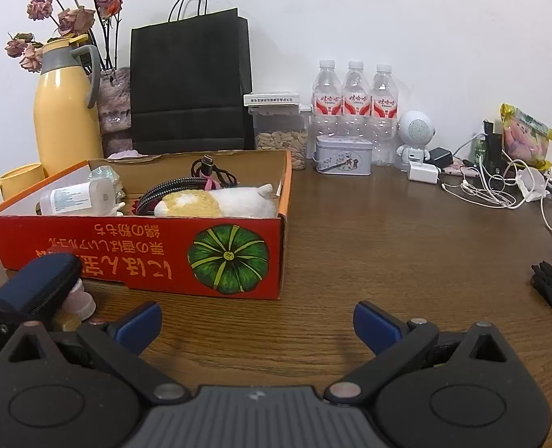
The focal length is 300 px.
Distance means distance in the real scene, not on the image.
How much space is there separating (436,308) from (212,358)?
0.571 ft

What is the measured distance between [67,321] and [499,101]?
0.887m

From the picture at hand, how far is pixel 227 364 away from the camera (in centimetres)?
16.8

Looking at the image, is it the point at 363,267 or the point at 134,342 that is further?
the point at 363,267

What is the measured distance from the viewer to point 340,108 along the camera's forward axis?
0.575 m

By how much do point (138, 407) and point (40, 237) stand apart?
0.822ft

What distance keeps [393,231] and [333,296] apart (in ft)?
0.478

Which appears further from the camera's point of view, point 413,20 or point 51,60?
point 413,20

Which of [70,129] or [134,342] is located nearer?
[134,342]

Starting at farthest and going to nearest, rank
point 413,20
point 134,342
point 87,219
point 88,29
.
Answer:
point 413,20 > point 88,29 > point 87,219 > point 134,342

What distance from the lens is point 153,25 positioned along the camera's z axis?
19.05 inches

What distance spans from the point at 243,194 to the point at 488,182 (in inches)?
20.29

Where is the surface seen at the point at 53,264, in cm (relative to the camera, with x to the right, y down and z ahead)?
(-15.2, 2.7, 16.4)

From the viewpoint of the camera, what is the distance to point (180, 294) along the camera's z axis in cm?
22.8

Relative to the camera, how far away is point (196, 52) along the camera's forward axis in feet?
1.631

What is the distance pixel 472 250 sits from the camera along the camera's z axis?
29.0 centimetres

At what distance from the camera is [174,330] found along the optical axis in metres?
0.193

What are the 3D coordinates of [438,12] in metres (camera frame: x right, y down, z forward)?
(0.381, -0.486, 0.487)

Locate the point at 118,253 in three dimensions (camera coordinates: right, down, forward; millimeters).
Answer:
(-123, 23, 211)

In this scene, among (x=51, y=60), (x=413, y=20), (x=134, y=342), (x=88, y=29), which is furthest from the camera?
(x=413, y=20)

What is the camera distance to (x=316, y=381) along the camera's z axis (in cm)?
15.8

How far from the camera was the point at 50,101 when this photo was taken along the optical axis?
1.295 ft

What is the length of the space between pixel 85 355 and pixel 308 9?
69.6 centimetres
